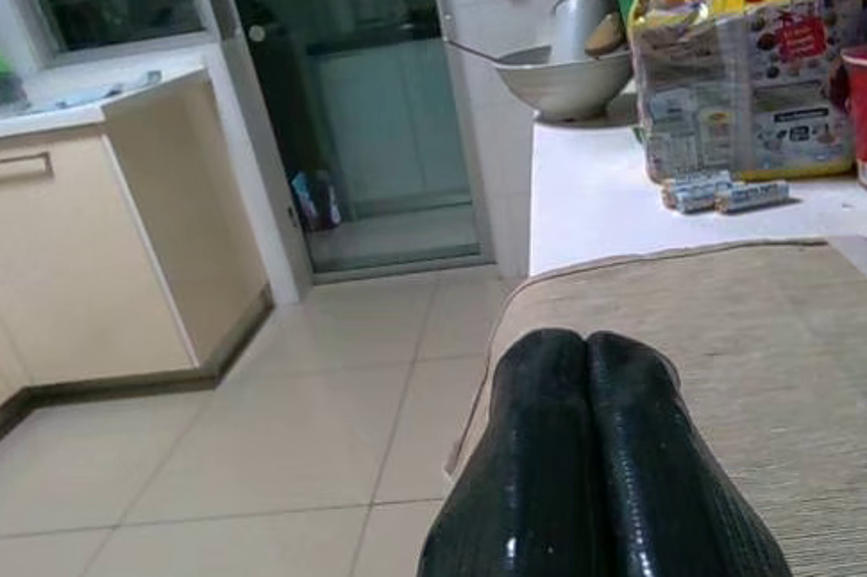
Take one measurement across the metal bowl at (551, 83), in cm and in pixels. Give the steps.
True size: about 12.2 cm
Edge pixels: (506, 83), (624, 83)
Size in pixels = 624 - 506 = 118 px
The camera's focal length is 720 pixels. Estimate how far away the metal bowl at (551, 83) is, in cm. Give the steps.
Distance from the camera = focal length * true size / size in pixels = 720 * 12.2 / 118 = 74.4 cm
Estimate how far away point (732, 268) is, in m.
0.386
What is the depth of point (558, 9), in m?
0.750
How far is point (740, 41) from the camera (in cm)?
47.3
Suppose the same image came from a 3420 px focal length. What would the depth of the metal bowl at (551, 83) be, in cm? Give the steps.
Distance from the camera = focal length * true size / size in pixels = 3420 * 12.2 / 118 = 353.6 cm
